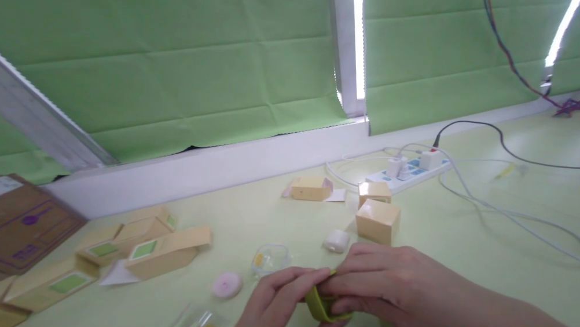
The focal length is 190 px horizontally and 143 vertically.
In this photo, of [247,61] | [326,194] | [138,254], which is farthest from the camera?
[247,61]

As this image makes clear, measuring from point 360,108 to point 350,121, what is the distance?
9.7 cm

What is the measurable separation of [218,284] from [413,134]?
0.723m

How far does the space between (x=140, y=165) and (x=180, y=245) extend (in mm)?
335

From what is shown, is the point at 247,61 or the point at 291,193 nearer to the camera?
the point at 291,193

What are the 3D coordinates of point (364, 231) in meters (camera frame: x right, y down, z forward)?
(0.115, 0.137, 0.282)

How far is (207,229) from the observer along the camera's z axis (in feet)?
1.155

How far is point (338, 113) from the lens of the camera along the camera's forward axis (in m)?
0.600

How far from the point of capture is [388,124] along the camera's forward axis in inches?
22.36

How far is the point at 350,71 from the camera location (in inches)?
21.43

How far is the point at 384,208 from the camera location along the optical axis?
10.69 inches

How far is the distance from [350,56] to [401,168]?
433 mm

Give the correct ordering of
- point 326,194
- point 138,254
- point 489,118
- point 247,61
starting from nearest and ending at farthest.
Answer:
1. point 138,254
2. point 326,194
3. point 247,61
4. point 489,118

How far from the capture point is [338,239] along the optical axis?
28.0cm

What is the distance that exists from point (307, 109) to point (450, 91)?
471 millimetres

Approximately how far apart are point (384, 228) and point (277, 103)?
51.9cm

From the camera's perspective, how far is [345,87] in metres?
0.569

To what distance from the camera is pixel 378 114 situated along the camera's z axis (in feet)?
1.792

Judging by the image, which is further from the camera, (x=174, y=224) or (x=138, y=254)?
(x=174, y=224)

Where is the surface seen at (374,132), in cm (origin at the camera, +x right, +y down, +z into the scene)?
(26.3, -12.8, 57.1)

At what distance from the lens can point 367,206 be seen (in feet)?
0.931

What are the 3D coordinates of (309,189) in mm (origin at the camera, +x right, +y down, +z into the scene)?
(44, 77, 415)
